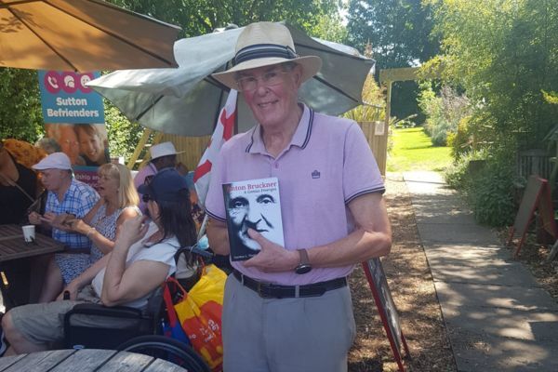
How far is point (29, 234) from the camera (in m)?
3.574
